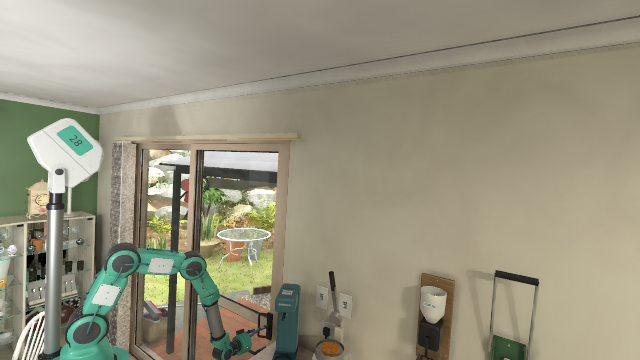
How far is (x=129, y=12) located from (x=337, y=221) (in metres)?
1.192

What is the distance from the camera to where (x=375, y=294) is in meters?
1.345

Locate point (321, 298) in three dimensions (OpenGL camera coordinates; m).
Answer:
(0.008, -0.621, -1.493)

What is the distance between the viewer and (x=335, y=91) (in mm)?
1467

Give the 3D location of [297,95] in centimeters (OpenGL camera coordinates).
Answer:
(-12.7, 47.6, -160.4)

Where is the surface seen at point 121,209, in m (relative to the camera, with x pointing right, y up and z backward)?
(-1.790, -0.266, -2.569)

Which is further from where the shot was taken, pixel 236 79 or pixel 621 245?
pixel 236 79

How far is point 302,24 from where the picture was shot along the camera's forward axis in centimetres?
100.3

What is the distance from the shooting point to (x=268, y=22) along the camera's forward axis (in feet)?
3.293

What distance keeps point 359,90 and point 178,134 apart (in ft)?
5.199

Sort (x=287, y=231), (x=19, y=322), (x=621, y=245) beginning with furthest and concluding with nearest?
(x=19, y=322)
(x=287, y=231)
(x=621, y=245)

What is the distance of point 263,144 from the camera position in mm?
1758

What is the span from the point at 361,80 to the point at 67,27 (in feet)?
4.083

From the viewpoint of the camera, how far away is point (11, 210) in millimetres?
2615

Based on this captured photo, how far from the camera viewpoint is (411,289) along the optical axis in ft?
4.108

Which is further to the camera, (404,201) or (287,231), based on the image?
(287,231)

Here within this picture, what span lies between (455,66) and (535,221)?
0.659 meters

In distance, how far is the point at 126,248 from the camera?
1172 mm

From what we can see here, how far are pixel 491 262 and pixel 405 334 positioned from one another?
0.496 metres

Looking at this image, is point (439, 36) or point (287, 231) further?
point (287, 231)

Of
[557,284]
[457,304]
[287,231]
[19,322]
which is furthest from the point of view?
[19,322]

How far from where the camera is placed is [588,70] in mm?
935

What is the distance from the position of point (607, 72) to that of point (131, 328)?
3.800m
